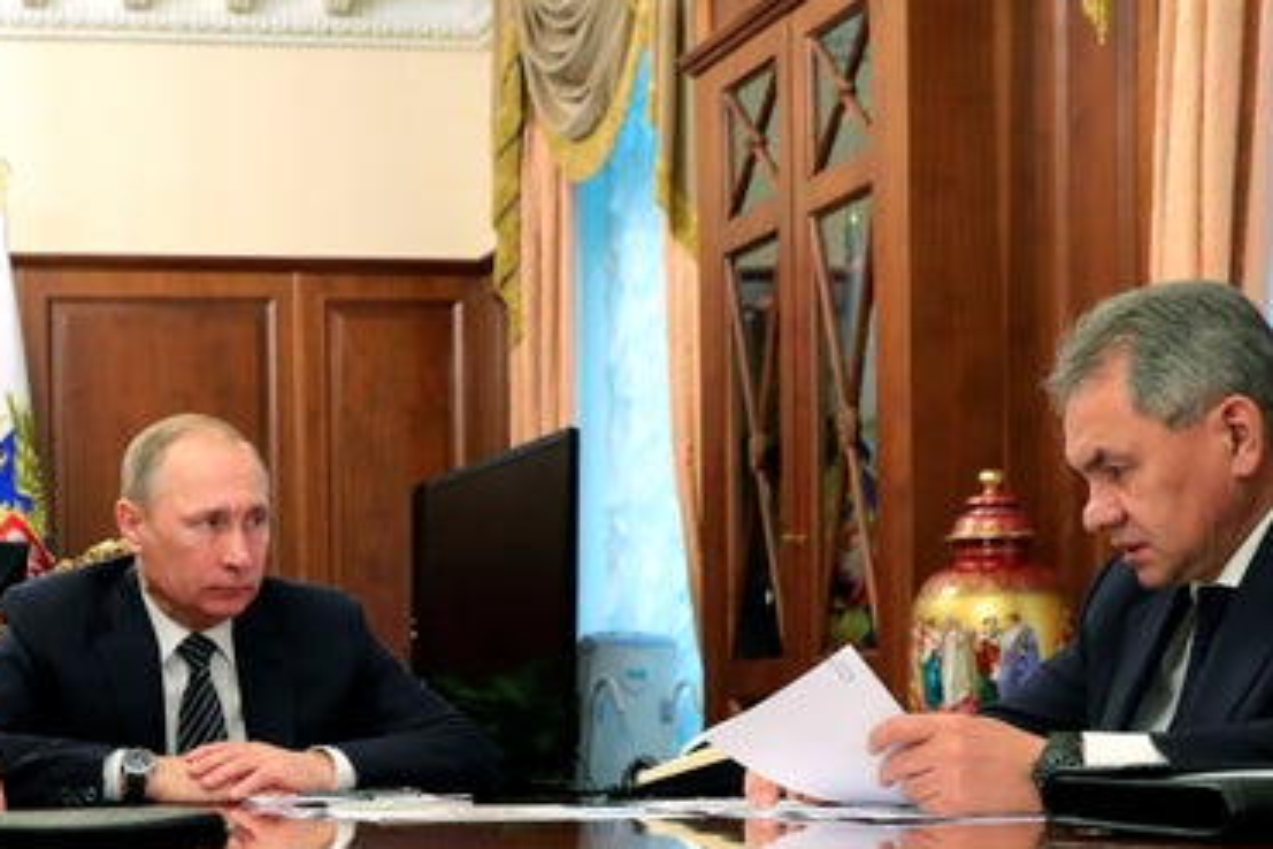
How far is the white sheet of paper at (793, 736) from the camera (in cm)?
239.5
